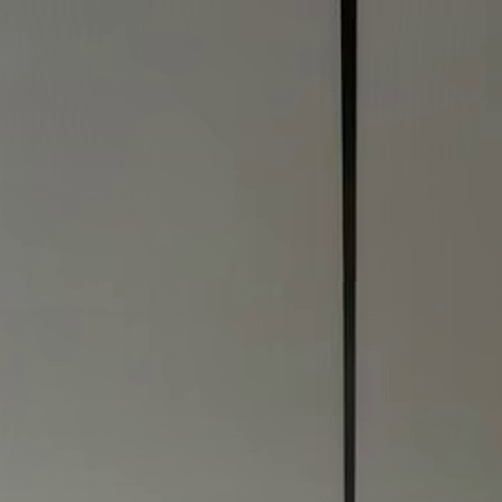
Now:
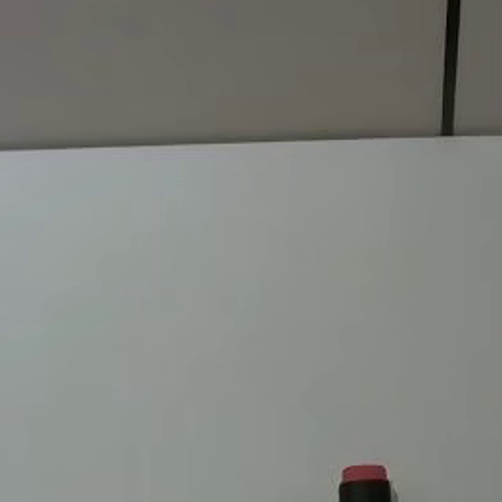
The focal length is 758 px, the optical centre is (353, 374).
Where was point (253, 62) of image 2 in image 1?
[180, 479]
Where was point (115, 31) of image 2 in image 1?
[63, 451]
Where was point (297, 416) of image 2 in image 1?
out of view
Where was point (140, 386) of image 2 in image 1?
out of view
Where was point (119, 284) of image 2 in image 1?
out of view
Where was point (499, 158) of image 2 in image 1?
out of view
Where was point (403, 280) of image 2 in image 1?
out of view
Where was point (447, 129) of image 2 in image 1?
out of view
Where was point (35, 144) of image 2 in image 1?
out of view
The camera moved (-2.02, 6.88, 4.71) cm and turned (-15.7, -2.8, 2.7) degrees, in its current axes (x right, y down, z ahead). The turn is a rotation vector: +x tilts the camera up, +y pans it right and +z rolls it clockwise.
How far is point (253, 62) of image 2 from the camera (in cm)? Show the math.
Match in image 1: (180, 479)
Lens distortion: small
Corrected for the turn = (180, 479) rotated by (15.7, 2.8, -2.7) degrees = (219, 277)
Parallax in y = 277 - 62 = 215 px
Pixels from centre = 277 - 374 = -97 px
Depth = (focal length · move down - pixels from centre · move ahead) / parallax = (758 · 6.88 - (-97) · 4.71) / 215 = (5215.04 - (-456.87)) / 215 = 5671.91 / 215 = 26.4 cm
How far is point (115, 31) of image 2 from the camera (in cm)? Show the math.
Match in image 1: (63, 451)
Lens distortion: small
Corrected for the turn = (63, 451) rotated by (15.7, 2.8, -2.7) degrees = (102, 255)
Parallax in y = 255 - 31 = 224 px
Pixels from centre = 255 - 374 = -119 px
Depth = (focal length · move down - pixels from centre · move ahead) / parallax = (758 · 6.88 - (-119) · 4.71) / 224 = (5215.04 - (-560.49)) / 224 = 5775.53 / 224 = 25.8 cm
